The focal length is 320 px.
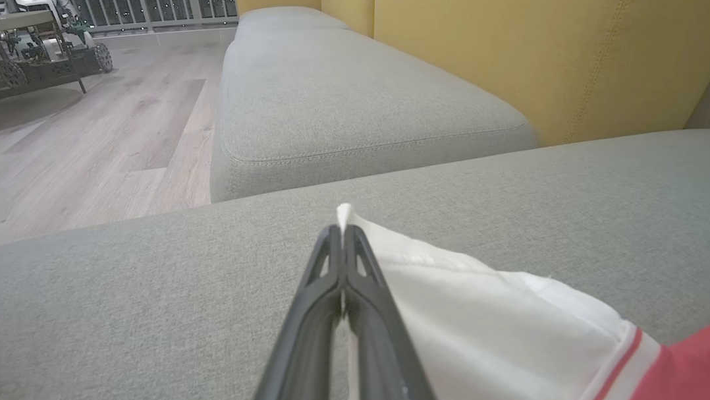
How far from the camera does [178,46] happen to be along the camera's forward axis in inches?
122.70

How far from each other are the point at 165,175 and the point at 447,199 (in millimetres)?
1079

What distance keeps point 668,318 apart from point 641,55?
51.6 centimetres

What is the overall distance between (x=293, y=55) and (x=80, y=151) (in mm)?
1036

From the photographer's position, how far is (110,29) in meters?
3.08

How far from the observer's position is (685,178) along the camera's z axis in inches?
12.41

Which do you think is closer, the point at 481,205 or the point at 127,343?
the point at 127,343

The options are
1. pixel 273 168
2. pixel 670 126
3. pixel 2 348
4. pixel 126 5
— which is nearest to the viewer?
pixel 2 348

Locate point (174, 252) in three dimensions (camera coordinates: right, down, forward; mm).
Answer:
(-138, 40, 237)

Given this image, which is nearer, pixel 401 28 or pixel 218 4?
pixel 401 28

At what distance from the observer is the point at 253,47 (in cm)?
98.8

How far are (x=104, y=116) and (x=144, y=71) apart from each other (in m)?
0.95

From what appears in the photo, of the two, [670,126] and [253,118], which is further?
[670,126]

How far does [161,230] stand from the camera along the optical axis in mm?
264

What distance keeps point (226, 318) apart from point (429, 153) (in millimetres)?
406

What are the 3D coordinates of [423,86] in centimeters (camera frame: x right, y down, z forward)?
(13.1, -21.9, 63.1)

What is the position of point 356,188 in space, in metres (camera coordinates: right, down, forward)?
(0.002, -0.011, 0.311)

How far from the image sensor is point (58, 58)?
6.601ft

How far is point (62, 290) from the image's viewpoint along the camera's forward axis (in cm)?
20.6

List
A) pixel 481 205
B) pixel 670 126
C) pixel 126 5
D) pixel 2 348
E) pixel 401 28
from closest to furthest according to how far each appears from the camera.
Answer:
pixel 2 348, pixel 481 205, pixel 670 126, pixel 401 28, pixel 126 5

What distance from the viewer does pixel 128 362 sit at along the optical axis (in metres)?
0.16

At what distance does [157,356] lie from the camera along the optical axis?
0.16 metres

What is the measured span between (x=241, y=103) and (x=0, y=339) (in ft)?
1.62
